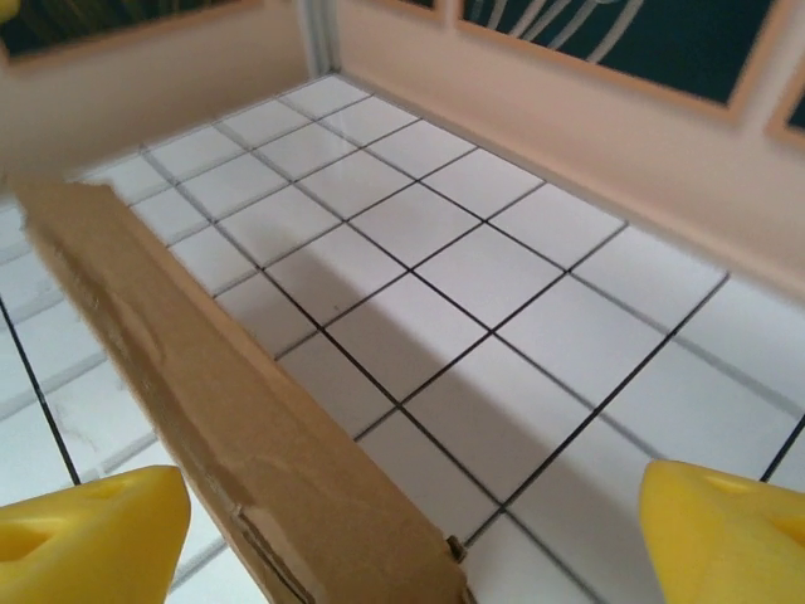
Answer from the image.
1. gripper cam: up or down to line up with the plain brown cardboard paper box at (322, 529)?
down
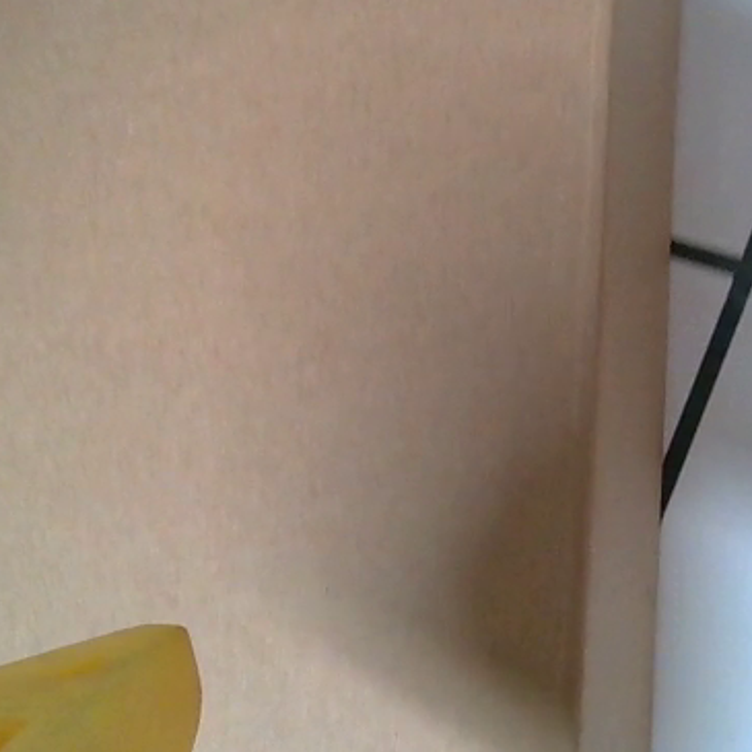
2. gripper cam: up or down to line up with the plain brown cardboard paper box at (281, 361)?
up
